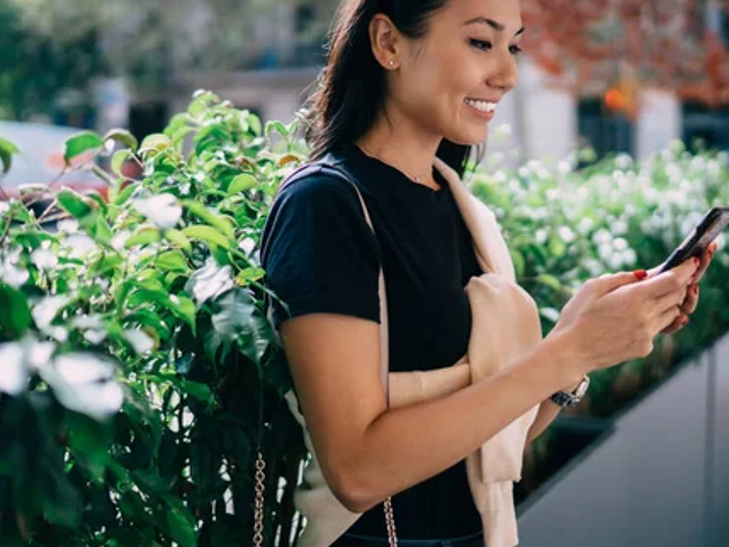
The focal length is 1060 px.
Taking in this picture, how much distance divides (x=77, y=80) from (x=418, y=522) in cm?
2879

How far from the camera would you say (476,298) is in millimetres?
1620

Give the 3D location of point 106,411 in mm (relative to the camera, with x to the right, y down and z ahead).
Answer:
(-231, 124, 962)

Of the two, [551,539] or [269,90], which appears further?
[269,90]

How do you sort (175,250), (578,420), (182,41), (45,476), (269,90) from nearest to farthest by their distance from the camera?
(45,476), (175,250), (578,420), (182,41), (269,90)

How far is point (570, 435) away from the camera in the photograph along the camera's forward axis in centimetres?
307

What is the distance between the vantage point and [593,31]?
14256 millimetres

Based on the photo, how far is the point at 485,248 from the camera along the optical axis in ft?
5.66

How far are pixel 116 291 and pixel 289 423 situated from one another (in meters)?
0.40

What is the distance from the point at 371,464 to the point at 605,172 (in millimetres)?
4475

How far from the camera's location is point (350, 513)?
1.56 metres

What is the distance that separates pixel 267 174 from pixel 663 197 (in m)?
2.83

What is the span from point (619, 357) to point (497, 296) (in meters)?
0.22

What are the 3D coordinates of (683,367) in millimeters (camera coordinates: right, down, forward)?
(1097, 324, 3595)

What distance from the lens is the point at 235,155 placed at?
6.69ft

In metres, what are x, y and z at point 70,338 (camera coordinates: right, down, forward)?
(-0.32, 0.07, 1.17)

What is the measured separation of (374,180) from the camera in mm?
1563

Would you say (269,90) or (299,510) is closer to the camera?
(299,510)

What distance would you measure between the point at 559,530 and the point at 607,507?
1.33 feet

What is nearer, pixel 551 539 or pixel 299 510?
pixel 299 510

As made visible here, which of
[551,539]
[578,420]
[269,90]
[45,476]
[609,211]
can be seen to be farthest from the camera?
[269,90]

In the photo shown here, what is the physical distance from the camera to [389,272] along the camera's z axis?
4.92 ft

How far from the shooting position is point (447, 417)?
1.43 m
